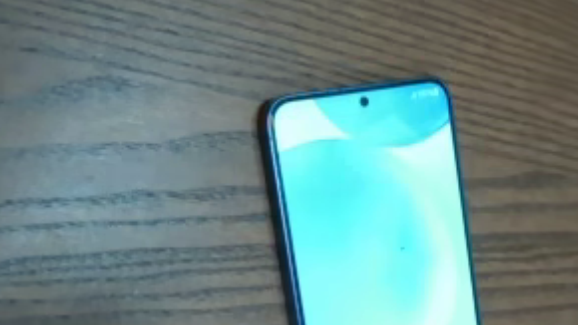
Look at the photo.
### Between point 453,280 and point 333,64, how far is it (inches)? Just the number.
3.6

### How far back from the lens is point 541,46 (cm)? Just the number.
28.5

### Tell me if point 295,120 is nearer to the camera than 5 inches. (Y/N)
N.

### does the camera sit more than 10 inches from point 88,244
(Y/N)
N.

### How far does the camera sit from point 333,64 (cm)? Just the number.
23.7

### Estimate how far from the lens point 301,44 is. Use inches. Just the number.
9.1

